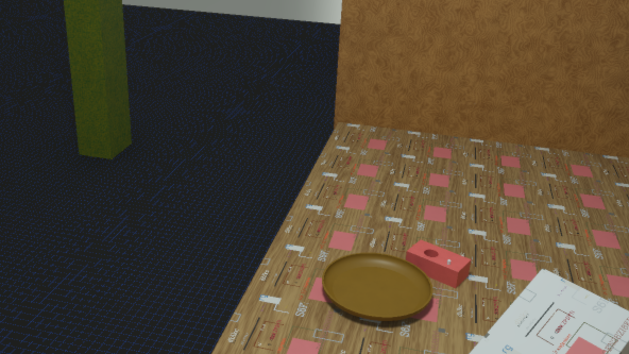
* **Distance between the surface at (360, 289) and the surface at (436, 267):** 130 millimeters
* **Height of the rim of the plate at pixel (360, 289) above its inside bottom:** 16 millimeters
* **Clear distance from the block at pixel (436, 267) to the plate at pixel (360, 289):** 11 millimeters
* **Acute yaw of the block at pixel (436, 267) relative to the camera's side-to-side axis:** 37 deg
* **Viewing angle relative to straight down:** 64 deg
